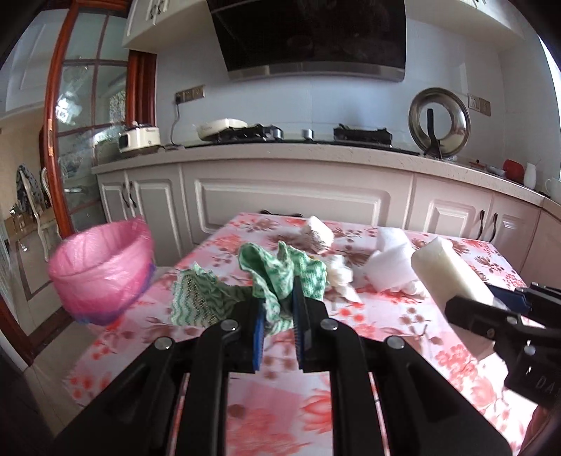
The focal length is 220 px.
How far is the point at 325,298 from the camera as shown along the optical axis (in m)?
0.307

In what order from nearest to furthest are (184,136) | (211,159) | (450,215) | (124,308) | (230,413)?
(230,413) → (124,308) → (450,215) → (211,159) → (184,136)

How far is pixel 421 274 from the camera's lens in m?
0.121

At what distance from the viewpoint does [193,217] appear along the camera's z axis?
0.764m

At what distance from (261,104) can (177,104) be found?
0.635m

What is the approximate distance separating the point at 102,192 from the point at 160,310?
1137 mm

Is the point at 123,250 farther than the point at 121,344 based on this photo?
Yes

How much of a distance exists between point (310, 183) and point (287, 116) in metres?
0.661

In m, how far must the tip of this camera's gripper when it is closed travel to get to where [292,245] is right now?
0.330

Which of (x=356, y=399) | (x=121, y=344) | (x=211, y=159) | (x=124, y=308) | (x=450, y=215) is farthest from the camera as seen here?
(x=211, y=159)

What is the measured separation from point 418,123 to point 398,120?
19.1cm

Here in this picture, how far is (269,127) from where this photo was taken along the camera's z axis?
0.835 m

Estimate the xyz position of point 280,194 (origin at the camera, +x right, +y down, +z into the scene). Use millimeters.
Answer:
(2, -104, 622)

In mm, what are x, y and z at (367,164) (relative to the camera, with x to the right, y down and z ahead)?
(223, -169, 504)

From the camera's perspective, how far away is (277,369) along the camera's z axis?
0.668ft

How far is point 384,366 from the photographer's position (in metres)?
0.060

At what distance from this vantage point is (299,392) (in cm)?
17.6

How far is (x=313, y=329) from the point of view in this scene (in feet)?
0.261

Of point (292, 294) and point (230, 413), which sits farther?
point (230, 413)

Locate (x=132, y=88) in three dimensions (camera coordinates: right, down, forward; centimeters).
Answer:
(-107.7, -104.4, 104.4)

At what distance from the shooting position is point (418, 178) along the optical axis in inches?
18.71

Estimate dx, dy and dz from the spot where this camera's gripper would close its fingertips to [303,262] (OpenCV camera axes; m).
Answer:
(0.015, -0.015, 0.002)

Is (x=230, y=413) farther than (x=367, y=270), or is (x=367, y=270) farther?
(x=367, y=270)

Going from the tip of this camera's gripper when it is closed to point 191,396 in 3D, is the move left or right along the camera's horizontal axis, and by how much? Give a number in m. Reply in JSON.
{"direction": "left", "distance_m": 0.025}

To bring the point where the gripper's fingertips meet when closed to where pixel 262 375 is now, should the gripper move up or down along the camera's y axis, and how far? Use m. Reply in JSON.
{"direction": "down", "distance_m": 0.121}

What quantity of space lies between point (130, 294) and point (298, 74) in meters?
1.142

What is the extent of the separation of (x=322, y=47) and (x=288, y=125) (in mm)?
465
